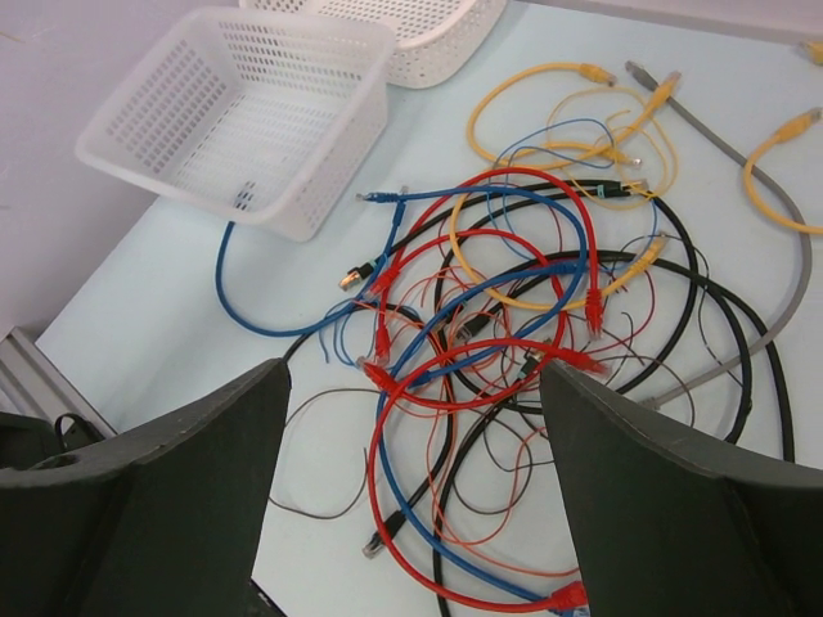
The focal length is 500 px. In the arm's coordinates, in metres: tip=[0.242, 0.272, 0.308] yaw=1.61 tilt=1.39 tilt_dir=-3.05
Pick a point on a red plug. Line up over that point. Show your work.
Red plug: at (570, 597)
Going straight down, the gripper lands at: (533, 498)
Error right in the image ~ 0.020 m
Error up in the image ~ -0.068 m
Image right, in the arm's axes = (cos(yaw), sin(yaw)) = (cos(1.61), sin(1.61)) = (-0.039, 0.999)
Image up, in the arm's axes = (-sin(yaw), cos(yaw)) = (-0.999, -0.039)
Move = error right * image right + error up * image up = 0.020 * (-0.039, 0.999) + (-0.068) * (-0.999, -0.039) = (0.067, 0.023) m
Goal = tip + move = (0.242, 0.272) + (0.067, 0.023) = (0.309, 0.295) m
Length of the move = sqrt(0.067**2 + 0.023**2) = 0.071 m
Lined up to begin with (within 0.02 m)? 0.071 >= 0.02, so no
